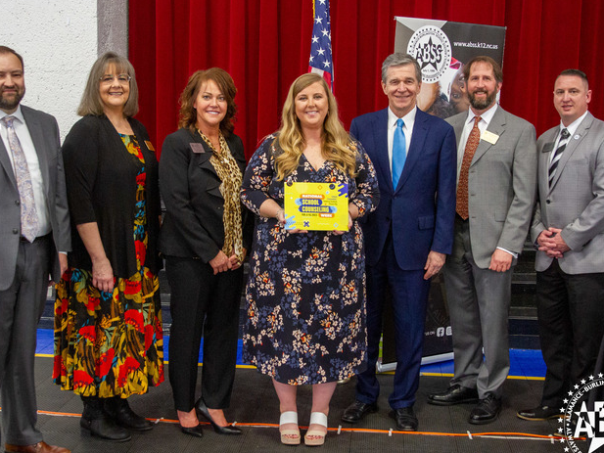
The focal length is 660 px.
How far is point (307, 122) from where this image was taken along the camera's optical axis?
285 centimetres

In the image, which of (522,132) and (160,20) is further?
(160,20)

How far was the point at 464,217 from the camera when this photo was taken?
3.28 m

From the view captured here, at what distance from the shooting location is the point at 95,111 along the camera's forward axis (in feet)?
9.27

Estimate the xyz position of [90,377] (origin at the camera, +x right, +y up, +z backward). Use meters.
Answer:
(-0.93, -0.66, -2.88)

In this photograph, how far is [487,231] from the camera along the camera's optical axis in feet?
10.5

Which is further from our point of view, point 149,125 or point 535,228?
point 149,125

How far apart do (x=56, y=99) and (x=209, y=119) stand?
2975 mm

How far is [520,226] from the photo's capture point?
3.15 m

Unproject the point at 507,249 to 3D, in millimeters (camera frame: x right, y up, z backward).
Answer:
(981, -108, -3152)

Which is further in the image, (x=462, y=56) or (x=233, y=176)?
(x=462, y=56)

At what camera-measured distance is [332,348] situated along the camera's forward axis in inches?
113

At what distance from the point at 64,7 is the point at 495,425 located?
14.7 ft

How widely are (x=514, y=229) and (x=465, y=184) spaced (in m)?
0.32

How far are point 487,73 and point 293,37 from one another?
2.61m

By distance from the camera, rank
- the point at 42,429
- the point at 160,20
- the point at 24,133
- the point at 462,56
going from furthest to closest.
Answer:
the point at 160,20 > the point at 462,56 > the point at 42,429 > the point at 24,133

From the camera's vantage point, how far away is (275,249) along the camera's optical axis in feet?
9.27

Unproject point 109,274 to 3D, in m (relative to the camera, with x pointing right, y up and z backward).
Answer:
(-0.82, -0.20, -2.78)

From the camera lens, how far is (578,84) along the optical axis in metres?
3.12

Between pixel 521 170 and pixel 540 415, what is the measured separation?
1.21 metres

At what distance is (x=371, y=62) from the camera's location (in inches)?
216

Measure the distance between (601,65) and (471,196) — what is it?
9.52ft

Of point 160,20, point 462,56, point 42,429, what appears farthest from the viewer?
point 160,20
